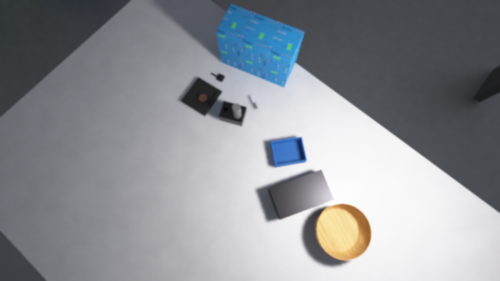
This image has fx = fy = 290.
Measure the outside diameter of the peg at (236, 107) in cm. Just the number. 2.3
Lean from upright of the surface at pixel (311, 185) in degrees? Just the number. 90
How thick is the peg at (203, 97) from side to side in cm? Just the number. 2.5
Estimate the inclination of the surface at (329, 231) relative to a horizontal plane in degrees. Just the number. 0
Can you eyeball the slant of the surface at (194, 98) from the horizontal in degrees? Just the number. 0
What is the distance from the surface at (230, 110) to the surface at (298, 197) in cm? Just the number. 31.9
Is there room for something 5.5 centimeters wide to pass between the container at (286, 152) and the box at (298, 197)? no
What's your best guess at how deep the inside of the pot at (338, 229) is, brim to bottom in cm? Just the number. 6.0
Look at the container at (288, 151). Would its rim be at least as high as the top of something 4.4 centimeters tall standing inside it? no
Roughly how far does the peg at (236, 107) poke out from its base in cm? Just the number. 6.5
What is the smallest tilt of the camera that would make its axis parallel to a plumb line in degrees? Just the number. 14
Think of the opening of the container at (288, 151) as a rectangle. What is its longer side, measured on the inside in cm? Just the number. 8.7
